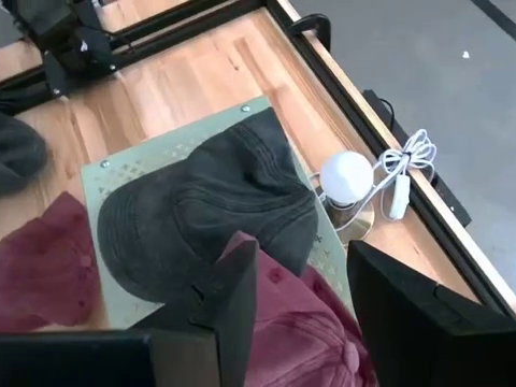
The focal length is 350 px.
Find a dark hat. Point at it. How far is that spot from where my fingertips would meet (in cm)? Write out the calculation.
Where the fingertips would meet: pixel (308, 252), depth ≈ 10.9 cm
Dark hat: pixel (232, 189), depth ≈ 31.6 cm
Ahead = object depth - fingertip depth = 31.6 - 10.9 = 20.7 cm
Right of the fingertips ≈ -4.8 cm
Down from the fingertips ≈ -2.2 cm
Distance = √(ahead² + right² + down²) = √(20.7² + (-4.8)² + (-2.2)²) = 21.4 cm
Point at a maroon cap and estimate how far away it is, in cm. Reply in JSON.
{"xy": [25, 288], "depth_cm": 45.9}
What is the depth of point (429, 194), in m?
0.487
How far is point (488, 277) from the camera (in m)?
0.436
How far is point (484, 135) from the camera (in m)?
1.424
